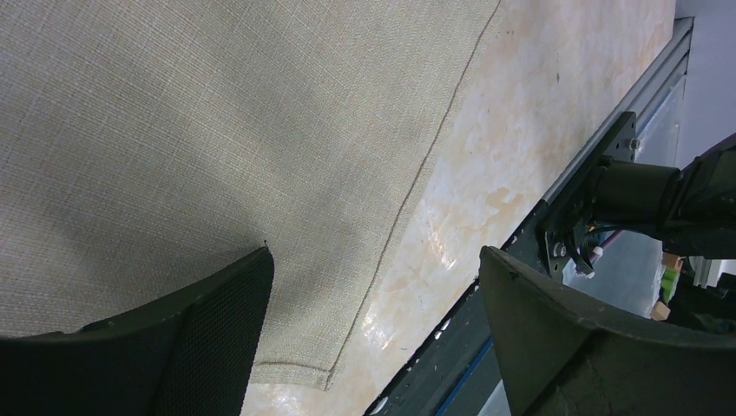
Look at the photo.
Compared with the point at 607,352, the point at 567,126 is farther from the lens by 24.4 centimeters.
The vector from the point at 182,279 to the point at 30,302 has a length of 4.0 centimeters.
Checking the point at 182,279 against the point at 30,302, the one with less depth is the point at 30,302.
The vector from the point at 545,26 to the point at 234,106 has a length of 22.4 centimeters.
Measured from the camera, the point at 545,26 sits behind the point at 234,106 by 12.2 centimeters.
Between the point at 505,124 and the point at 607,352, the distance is 20.3 centimeters.
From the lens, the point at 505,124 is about 24.8 centimeters away.
